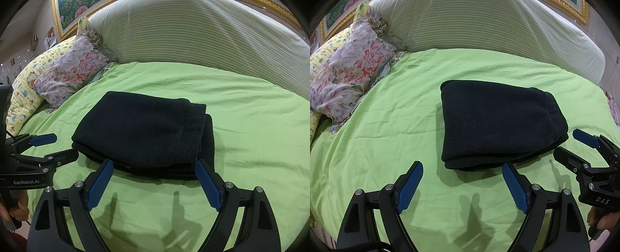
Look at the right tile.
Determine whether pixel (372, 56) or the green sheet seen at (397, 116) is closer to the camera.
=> green sheet seen at (397, 116)
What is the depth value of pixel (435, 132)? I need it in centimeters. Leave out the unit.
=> 24.2
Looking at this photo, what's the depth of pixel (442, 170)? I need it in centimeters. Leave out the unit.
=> 20.1
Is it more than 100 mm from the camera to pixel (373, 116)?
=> Yes.
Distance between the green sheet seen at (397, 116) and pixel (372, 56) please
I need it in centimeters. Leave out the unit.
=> 32.5
